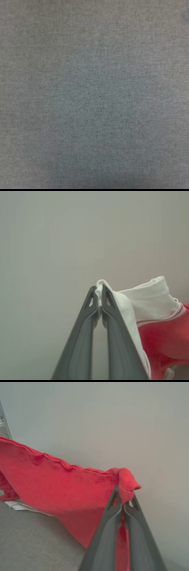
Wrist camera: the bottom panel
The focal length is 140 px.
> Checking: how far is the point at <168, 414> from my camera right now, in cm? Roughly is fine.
I'd estimate 23 centimetres.
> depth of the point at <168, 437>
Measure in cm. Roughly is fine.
It's roughly 25 centimetres from the lens.
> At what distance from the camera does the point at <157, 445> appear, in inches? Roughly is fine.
I'd say 11 inches.
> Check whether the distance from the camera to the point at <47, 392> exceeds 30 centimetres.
yes
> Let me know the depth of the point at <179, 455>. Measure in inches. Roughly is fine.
Around 10 inches.
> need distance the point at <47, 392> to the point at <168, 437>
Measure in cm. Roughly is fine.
36 centimetres
